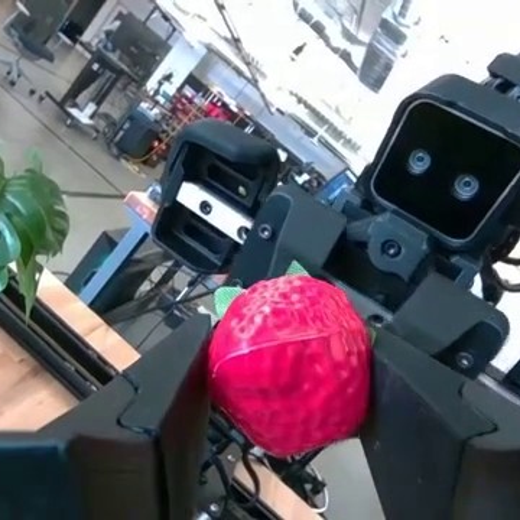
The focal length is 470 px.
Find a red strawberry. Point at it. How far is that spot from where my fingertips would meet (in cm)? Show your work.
Where the fingertips would meet: pixel (277, 345), depth: about 11.0 cm
Red strawberry: pixel (291, 351), depth: about 8.3 cm
Ahead = object depth - fingertip depth = 8.3 - 11.0 = -2.7 cm
Right of the fingertips: about 0.0 cm
Down from the fingertips: about -0.3 cm
Straight-line distance = sqrt(ahead^2 + right^2 + down^2) = sqrt((-2.7)^2 + 0.0^2 + (-0.3)^2) = 2.7 cm
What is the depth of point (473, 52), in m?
3.517
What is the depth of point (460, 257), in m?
0.176
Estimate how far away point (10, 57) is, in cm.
492.5
